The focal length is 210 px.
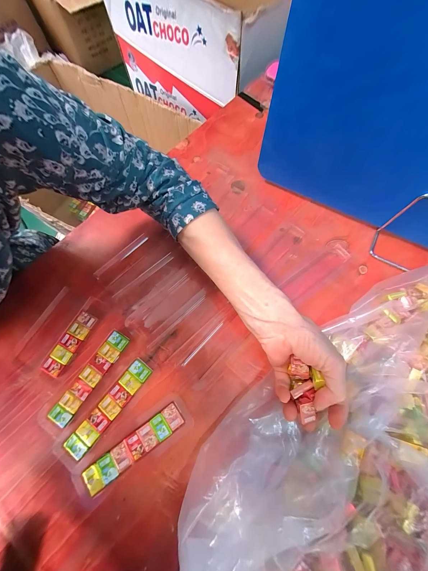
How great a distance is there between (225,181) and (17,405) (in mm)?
434

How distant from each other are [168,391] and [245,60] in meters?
0.734

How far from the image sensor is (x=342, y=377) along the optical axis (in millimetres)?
180

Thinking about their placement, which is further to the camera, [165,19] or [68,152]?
[165,19]

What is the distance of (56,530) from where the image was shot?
20.7 cm

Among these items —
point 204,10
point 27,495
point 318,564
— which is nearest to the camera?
point 318,564

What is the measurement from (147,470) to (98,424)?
76 millimetres

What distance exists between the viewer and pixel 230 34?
453mm

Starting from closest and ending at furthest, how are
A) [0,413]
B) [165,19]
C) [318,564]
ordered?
[318,564] < [0,413] < [165,19]

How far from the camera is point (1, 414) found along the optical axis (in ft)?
0.795

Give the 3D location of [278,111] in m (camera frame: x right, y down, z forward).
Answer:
(0.079, -0.212, 0.266)

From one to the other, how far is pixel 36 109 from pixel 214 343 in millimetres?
270

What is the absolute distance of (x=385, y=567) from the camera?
166mm

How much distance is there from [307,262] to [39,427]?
409 mm

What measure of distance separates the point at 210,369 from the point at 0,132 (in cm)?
28.5

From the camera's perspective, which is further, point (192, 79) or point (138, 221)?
point (192, 79)

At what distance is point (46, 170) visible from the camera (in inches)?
7.36

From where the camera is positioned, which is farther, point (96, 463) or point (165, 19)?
point (165, 19)

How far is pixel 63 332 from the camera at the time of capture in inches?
10.69

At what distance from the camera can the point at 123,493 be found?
0.215 m

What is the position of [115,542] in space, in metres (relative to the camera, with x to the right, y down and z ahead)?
(-0.102, 0.267, 0.201)

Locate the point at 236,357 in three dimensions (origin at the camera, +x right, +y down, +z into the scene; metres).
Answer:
(0.029, 0.095, 0.264)

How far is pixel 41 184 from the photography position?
0.202 metres
